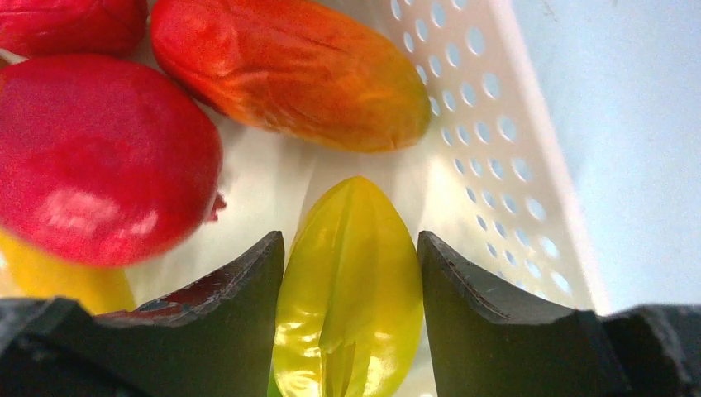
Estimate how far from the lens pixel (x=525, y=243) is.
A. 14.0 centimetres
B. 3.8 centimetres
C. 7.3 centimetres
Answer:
A
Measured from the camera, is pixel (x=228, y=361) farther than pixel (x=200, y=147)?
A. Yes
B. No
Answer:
B
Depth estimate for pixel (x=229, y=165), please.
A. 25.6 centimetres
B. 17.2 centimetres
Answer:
B
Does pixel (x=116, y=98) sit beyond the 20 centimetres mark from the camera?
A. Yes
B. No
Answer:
B
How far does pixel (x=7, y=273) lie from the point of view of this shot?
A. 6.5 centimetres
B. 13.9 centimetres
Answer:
B
